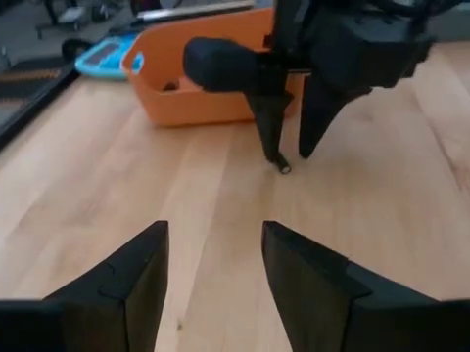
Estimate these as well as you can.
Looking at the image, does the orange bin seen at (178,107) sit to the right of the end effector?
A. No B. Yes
A
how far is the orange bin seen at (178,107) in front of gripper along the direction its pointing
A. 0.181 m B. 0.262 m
B
